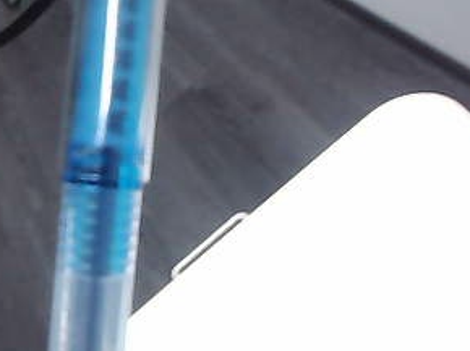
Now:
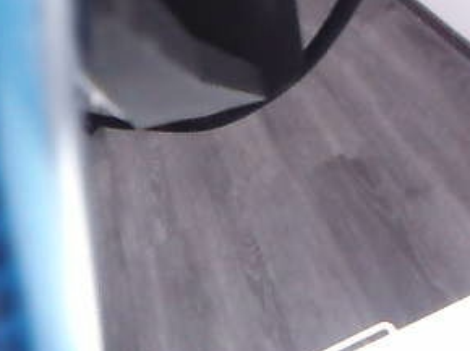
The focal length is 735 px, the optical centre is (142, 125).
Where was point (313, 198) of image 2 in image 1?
[172, 133]
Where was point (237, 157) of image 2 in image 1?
hidden
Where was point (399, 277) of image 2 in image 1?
[260, 185]
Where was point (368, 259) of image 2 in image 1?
[231, 176]
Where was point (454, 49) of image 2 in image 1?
out of view
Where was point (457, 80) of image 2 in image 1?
out of view
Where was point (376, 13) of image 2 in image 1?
out of view
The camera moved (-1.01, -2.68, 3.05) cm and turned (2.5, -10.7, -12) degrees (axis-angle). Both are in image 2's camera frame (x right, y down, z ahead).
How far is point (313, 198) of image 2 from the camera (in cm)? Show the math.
Same point in image 1: (172, 133)
Lens distortion: small
With the camera's turn undone = (172, 133) rotated by (-2.5, 10.7, 12) degrees = (306, 186)
Parallax in y = 186 - 198 = -12 px
Pixels from centre = 186 - 125 = 61 px
Depth = (focal length * move down - pixels from centre * move ahead) / parallax = (735 * (-2.68) - 61 * 3.05) / (-12) = (-1969.8 - 186.05) / (-12) = -2155.85 / (-12) = 179.7 cm
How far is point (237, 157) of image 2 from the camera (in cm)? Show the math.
Same point in image 1: hidden, so can't triangulate
Depth ≈ 213.3 cm
